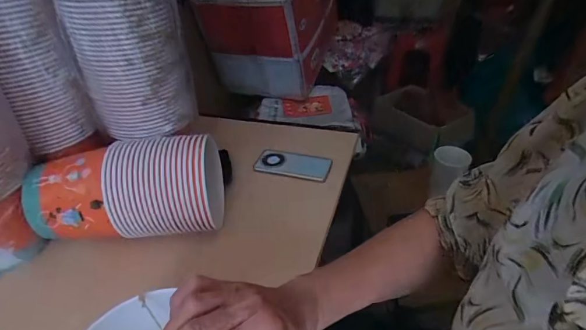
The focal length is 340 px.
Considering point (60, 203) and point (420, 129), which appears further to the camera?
point (420, 129)

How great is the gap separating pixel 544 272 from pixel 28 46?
27.15 inches

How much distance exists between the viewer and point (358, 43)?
5.105 ft

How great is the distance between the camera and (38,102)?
56.9cm

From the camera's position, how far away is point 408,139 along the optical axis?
1.628 m

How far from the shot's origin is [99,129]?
629 mm

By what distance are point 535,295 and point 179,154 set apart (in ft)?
1.647

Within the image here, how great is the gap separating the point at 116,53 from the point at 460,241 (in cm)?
55.6

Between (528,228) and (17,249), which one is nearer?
(528,228)

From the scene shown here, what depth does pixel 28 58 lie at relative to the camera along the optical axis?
0.530 metres

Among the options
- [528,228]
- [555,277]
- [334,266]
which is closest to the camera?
[555,277]

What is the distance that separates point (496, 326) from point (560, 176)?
11.6cm

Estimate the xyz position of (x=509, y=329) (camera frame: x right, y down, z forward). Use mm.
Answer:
(145, 110, 230)

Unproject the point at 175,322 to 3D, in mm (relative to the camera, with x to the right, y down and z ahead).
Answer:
(-87, 117, 256)

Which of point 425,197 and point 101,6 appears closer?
point 101,6

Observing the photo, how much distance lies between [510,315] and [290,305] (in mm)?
174

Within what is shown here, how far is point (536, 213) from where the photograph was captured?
255 millimetres

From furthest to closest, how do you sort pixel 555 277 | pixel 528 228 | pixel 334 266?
pixel 334 266 > pixel 528 228 > pixel 555 277

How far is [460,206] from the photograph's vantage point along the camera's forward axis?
14.44 inches

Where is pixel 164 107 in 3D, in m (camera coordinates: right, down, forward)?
(-0.233, -0.104, 0.625)

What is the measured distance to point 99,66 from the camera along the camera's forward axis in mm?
559

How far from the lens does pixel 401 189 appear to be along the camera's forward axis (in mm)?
913

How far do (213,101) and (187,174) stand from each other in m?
0.869
